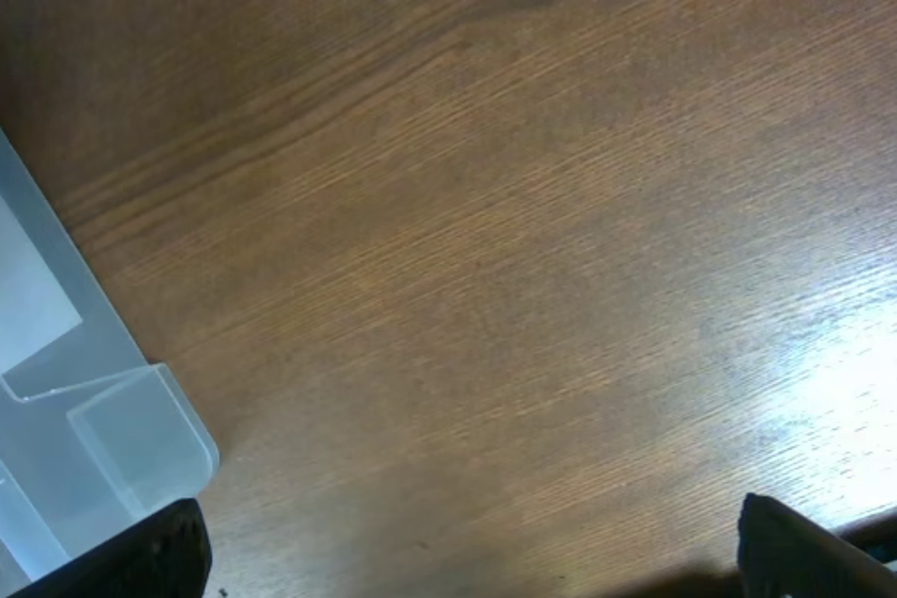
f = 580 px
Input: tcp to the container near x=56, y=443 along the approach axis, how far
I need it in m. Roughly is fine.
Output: 0.21m
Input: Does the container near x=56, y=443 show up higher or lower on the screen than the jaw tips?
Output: Higher
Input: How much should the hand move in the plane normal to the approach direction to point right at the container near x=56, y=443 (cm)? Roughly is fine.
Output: Left by 25cm, then down by 14cm
